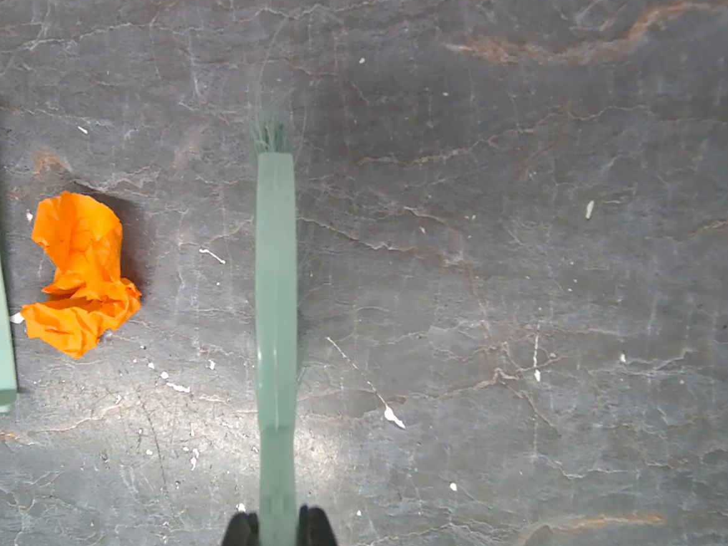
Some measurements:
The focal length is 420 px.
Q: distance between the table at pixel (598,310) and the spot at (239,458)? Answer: Looks like 218 mm.
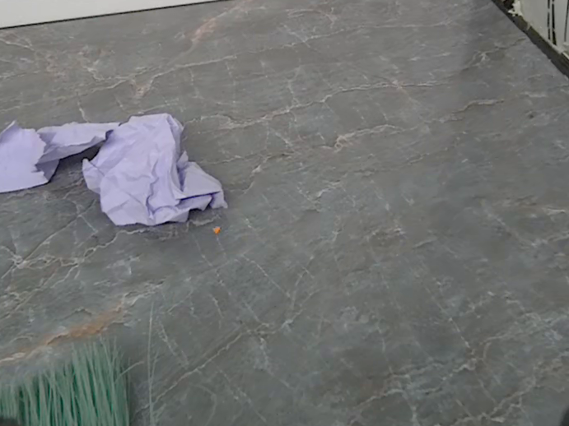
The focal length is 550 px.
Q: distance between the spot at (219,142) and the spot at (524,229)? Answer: Looks like 167 mm.
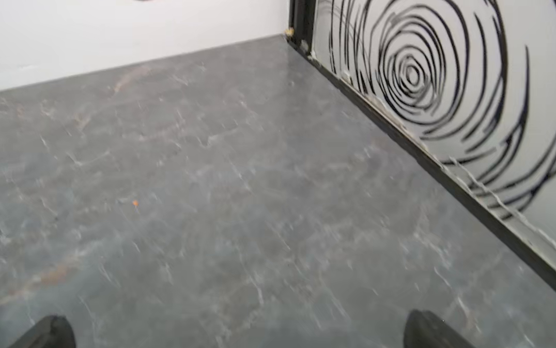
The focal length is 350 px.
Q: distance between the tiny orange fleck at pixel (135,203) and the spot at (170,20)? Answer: Looks like 285 mm.
